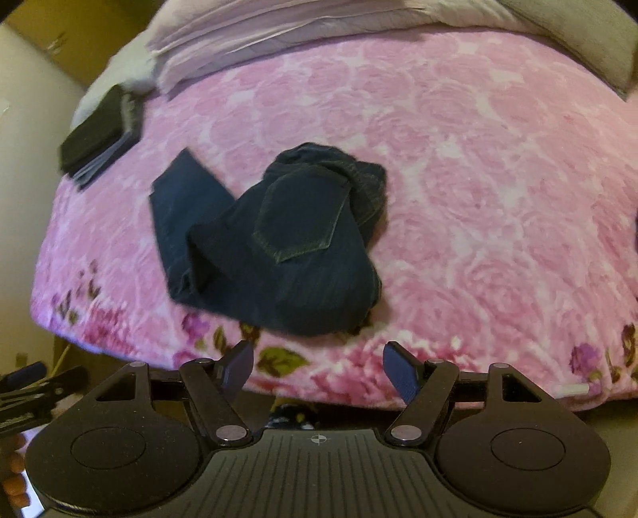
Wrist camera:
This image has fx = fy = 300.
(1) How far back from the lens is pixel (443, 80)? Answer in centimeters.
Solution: 48.6 cm
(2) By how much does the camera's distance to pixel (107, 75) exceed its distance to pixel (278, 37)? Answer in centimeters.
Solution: 17.5 cm
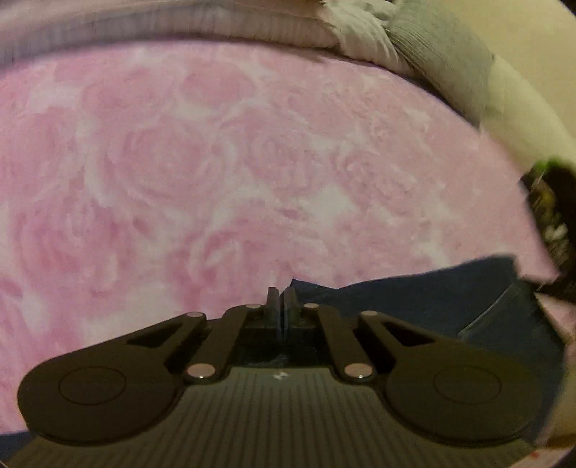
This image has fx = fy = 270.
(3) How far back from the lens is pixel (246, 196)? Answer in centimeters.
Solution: 21.5 cm
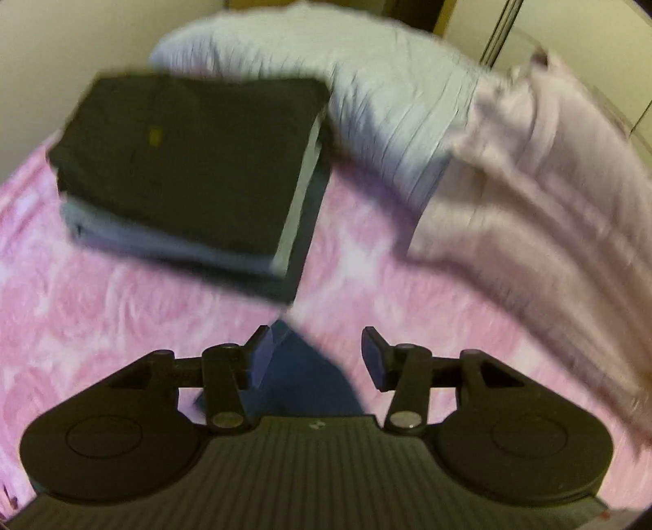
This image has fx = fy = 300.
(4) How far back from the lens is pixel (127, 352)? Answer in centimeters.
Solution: 24.0 cm
